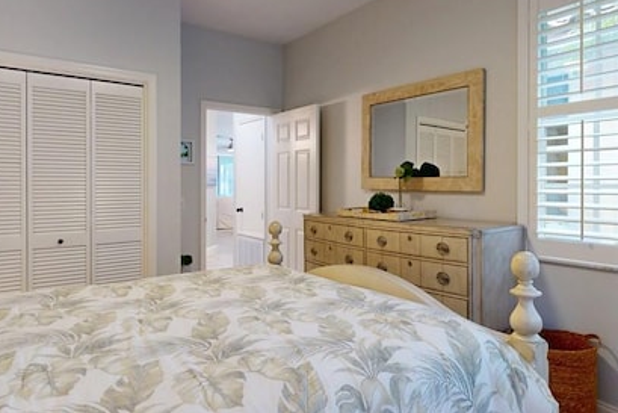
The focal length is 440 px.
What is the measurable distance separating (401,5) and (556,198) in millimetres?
1949

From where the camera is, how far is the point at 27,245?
2.94 metres

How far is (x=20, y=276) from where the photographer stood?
9.59ft

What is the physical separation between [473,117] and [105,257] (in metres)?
2.82

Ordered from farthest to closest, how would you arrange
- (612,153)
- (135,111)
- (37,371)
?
(135,111) → (612,153) → (37,371)

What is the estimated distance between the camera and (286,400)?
977 mm

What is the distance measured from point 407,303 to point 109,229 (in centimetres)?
251

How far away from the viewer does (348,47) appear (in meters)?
4.01

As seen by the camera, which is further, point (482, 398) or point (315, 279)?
point (315, 279)

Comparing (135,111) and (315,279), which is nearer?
(315,279)

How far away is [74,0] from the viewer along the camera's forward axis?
3001 millimetres

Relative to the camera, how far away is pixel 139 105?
337 cm

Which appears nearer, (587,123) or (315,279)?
(315,279)

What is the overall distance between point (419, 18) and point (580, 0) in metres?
1.18

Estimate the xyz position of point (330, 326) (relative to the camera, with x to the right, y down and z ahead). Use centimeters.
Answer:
(6, 36, 134)

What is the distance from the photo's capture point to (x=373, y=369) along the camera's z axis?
3.64ft

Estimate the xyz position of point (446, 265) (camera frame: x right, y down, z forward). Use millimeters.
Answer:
(783, 330, 2526)

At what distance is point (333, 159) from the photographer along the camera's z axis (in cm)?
426

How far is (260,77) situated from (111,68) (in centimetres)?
188

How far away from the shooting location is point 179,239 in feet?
11.8

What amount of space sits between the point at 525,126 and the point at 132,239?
2871 mm

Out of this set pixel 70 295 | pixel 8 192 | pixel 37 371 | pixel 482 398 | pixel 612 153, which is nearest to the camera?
pixel 37 371

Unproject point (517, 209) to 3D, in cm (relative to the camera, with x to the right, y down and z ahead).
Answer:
(128, 1, 270)
